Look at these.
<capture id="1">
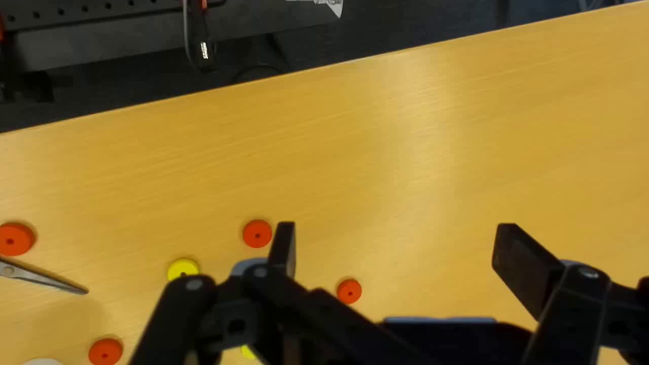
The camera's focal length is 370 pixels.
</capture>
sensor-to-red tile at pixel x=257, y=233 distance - 0.49 metres
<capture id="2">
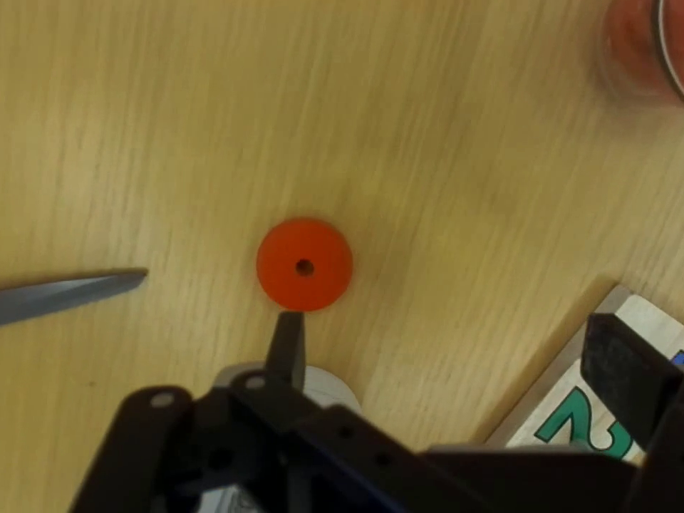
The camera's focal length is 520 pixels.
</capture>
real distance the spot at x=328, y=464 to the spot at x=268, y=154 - 0.14 metres
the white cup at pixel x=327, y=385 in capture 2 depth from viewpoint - 0.22 metres
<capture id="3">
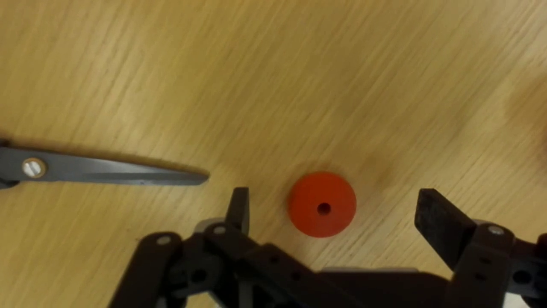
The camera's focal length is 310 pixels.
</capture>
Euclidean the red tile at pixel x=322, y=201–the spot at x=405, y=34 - 0.09 metres
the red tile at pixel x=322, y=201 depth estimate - 0.17 metres
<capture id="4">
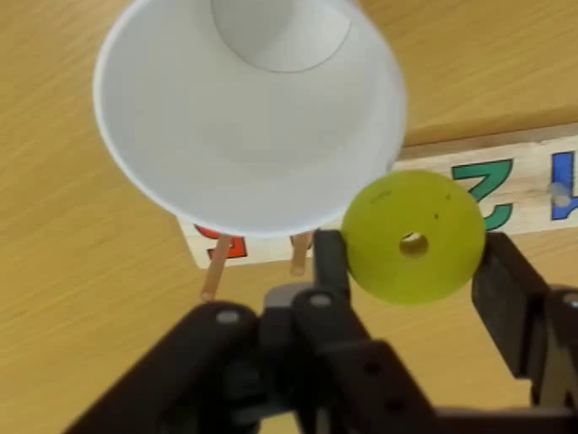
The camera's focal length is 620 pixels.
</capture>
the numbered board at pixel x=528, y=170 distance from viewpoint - 0.29 metres
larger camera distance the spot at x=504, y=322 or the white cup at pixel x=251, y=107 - The white cup at pixel x=251, y=107
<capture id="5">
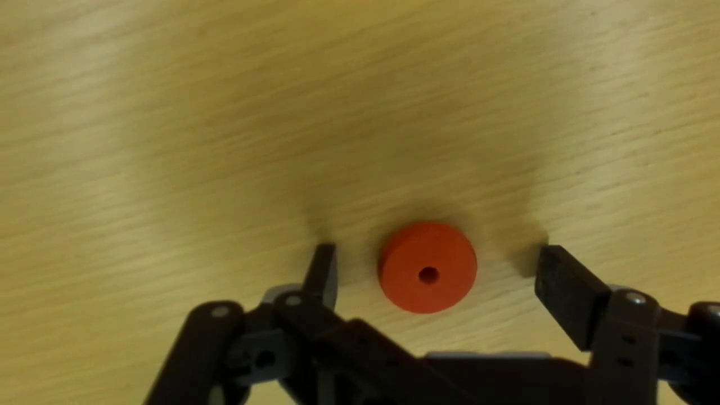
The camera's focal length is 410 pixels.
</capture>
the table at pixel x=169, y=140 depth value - 0.14 metres
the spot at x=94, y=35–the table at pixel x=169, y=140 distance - 0.04 metres
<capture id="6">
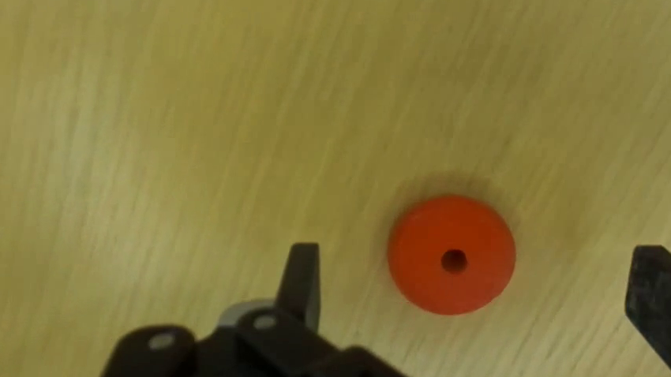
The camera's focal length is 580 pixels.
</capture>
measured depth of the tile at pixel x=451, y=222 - 0.16 metres
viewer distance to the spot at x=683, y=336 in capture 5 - 0.11 metres
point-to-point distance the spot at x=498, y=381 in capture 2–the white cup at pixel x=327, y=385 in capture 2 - 0.08 metres
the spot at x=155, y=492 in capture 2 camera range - 0.08 metres
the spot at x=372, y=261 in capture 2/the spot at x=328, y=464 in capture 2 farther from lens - The spot at x=372, y=261 in capture 2
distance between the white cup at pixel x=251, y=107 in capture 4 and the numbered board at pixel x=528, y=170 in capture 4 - 0.14 metres
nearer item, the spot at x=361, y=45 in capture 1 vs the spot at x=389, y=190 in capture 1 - The spot at x=389, y=190 in capture 1
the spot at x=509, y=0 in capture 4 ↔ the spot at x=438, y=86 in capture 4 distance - 0.05 metres
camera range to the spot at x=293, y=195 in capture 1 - 0.48 metres
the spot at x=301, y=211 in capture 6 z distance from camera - 0.18 metres
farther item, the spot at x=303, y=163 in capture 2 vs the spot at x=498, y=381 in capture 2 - The spot at x=498, y=381 in capture 2
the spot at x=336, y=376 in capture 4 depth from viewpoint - 0.10 metres
